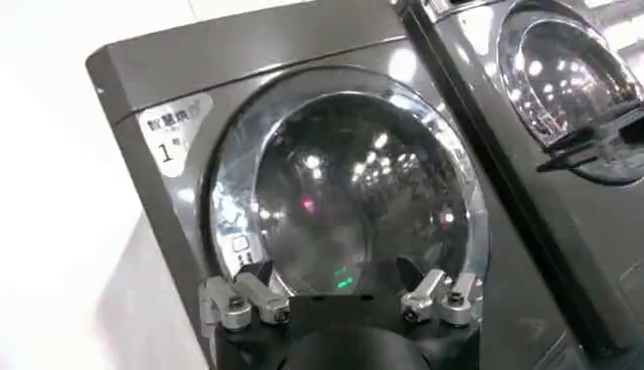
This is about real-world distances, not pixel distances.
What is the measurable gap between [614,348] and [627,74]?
823 mm

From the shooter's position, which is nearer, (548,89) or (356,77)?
(356,77)

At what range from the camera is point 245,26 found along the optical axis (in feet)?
2.10

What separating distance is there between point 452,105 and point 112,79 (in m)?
0.74

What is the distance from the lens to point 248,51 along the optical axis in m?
0.62

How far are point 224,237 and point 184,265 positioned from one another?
0.08m

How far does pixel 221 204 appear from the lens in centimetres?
51.5

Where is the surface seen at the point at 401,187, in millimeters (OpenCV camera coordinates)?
(161, -4, 679)

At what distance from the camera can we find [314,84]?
0.61 m

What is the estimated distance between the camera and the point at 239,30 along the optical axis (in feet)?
2.07

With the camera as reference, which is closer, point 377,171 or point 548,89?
point 377,171

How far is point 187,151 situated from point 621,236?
0.98 metres

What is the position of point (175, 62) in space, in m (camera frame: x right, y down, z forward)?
(-0.257, -0.221, 0.577)

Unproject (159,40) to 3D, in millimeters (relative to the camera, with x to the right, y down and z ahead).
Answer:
(-287, -261, 579)

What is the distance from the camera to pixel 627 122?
0.34 metres

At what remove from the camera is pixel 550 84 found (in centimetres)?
98.1

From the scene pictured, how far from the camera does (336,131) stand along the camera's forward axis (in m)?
0.64

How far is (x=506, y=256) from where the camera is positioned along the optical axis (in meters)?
0.70

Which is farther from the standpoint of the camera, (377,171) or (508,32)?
(508,32)

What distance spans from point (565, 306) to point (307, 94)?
2.314 ft

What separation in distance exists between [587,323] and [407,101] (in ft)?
1.96
